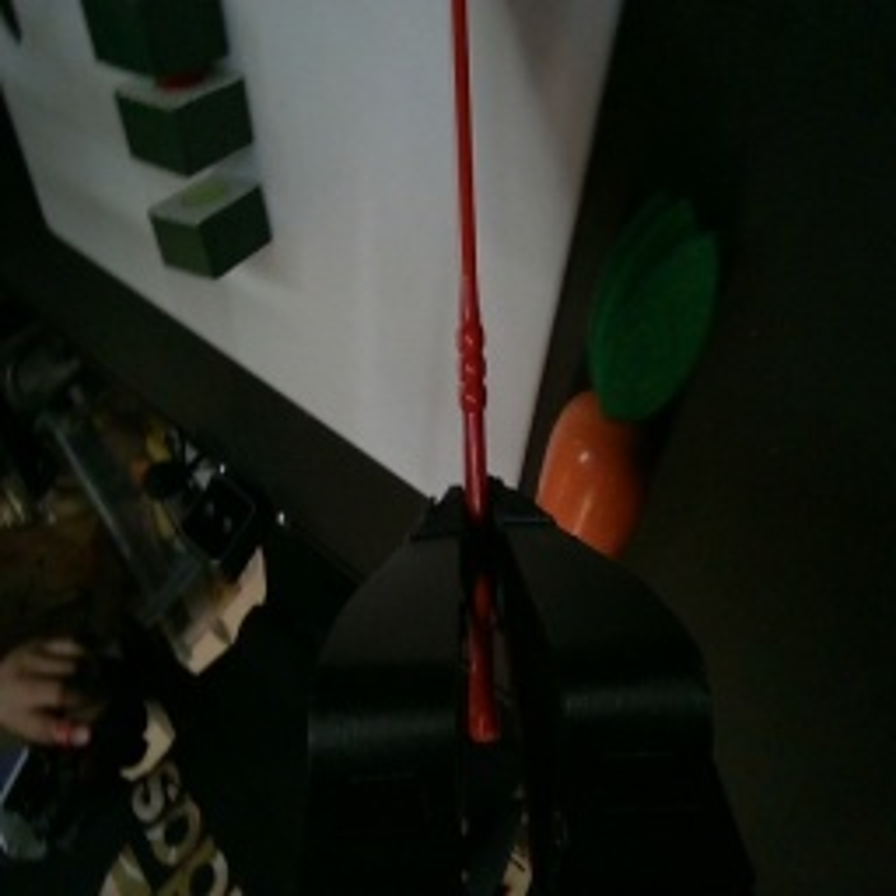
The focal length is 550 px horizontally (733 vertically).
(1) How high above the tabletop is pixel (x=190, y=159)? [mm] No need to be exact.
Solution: 35 millimetres
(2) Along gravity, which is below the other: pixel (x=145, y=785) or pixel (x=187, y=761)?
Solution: Pixel (x=187, y=761)
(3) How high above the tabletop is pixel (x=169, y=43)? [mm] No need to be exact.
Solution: 29 millimetres
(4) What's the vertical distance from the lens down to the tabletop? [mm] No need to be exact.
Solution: 167 millimetres
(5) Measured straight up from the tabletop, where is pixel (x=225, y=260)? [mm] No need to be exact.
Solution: 30 millimetres
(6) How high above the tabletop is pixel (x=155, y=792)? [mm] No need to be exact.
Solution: 116 millimetres
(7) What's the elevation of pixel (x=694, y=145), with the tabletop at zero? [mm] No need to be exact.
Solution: 0 millimetres
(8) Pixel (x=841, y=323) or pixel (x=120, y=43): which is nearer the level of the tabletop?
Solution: Pixel (x=841, y=323)
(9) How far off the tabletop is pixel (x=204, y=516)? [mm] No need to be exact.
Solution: 29 millimetres
